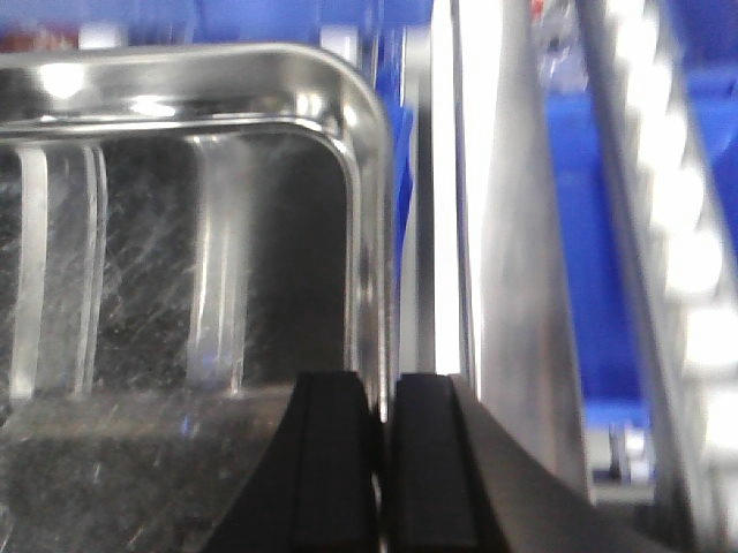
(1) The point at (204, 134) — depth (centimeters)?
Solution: About 21.1 cm.
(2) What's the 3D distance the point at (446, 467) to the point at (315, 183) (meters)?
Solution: About 0.135 m.
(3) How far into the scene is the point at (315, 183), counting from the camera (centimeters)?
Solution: About 20.3 cm.
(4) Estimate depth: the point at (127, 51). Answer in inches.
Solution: About 7.6 in.
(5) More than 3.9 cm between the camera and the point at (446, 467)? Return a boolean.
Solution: True
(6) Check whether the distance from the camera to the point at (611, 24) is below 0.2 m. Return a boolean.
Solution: False
